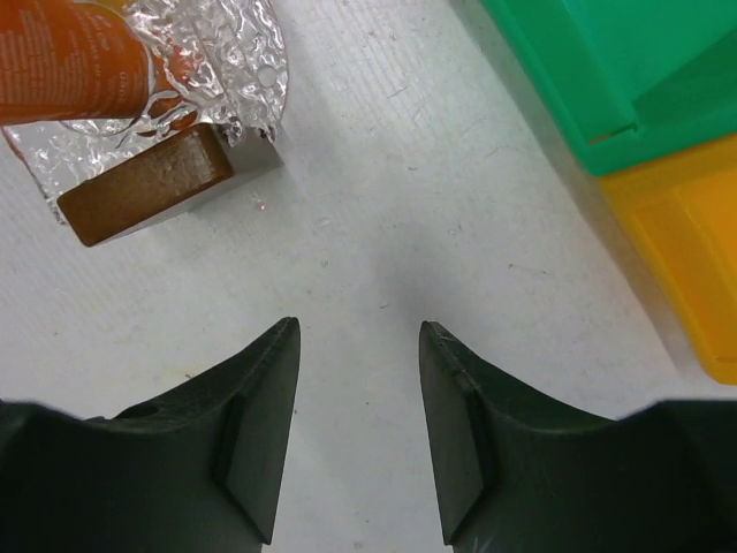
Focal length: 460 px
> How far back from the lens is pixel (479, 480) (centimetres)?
7.5
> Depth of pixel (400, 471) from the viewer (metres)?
0.269
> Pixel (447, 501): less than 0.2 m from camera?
yes
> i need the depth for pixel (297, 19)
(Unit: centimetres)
20.3
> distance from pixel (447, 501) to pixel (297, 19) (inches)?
7.9
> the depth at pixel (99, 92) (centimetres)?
13.1
